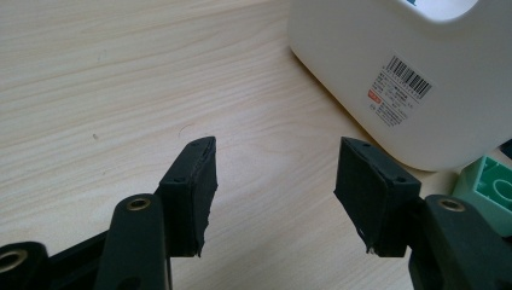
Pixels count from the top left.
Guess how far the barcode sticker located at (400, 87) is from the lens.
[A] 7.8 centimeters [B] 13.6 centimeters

[B] 13.6 centimeters

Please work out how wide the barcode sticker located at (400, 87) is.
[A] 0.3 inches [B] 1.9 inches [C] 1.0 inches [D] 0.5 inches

[C] 1.0 inches

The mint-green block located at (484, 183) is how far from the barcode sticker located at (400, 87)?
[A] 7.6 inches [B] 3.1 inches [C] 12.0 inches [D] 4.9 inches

[B] 3.1 inches

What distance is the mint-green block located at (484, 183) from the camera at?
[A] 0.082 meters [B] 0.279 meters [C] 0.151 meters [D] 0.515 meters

[C] 0.151 meters

